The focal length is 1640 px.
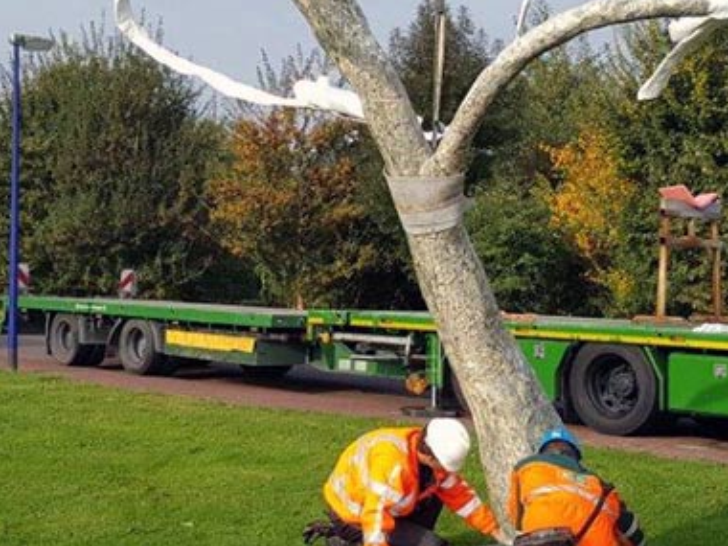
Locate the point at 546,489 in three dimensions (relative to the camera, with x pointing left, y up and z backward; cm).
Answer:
(-92, -108, -828)

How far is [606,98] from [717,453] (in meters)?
14.2

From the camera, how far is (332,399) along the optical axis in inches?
865

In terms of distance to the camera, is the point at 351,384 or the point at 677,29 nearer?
the point at 677,29

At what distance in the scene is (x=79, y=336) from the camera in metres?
26.3

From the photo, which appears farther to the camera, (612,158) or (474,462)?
(612,158)

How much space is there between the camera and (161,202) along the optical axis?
38686 mm

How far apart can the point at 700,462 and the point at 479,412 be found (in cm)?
641

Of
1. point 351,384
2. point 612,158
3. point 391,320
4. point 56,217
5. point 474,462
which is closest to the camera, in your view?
point 474,462

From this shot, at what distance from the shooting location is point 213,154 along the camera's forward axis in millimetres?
39143

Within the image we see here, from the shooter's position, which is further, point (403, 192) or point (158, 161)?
point (158, 161)

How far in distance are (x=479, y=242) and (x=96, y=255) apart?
1082 centimetres

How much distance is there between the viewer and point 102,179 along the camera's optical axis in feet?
126

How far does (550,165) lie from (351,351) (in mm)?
16019

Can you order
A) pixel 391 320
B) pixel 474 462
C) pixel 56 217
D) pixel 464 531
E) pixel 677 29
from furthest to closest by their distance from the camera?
pixel 56 217 > pixel 391 320 > pixel 474 462 > pixel 464 531 > pixel 677 29

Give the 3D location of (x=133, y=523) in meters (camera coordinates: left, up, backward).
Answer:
(1.61, -1.75, -11.74)

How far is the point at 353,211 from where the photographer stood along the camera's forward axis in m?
34.8

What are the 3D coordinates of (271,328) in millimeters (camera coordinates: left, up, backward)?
(1226, -730, -21976)

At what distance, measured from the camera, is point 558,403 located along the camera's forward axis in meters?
18.4

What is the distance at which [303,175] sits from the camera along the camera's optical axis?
3495cm

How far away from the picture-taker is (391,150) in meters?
9.04

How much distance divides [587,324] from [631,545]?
8.97 metres

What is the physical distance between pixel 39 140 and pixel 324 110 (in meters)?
31.6
